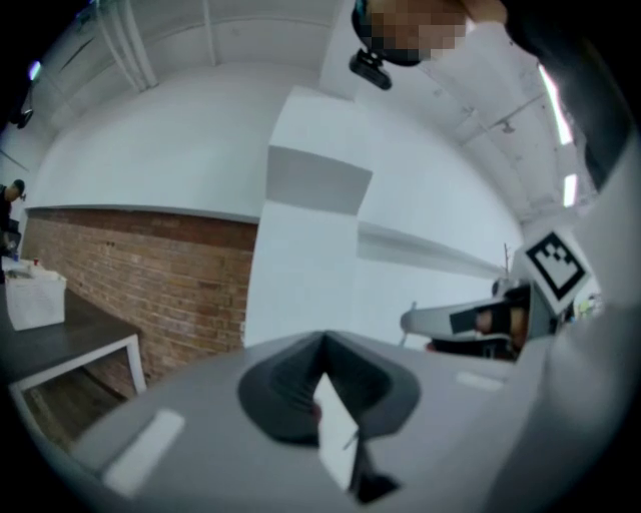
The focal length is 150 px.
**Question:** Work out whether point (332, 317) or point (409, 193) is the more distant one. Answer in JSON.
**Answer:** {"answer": "point (409, 193)"}

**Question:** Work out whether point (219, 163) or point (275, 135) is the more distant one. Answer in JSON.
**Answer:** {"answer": "point (219, 163)"}

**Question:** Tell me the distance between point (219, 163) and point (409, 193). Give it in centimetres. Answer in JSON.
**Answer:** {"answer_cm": 107.8}

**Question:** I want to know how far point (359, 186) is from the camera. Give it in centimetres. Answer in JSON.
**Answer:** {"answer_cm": 57.5}

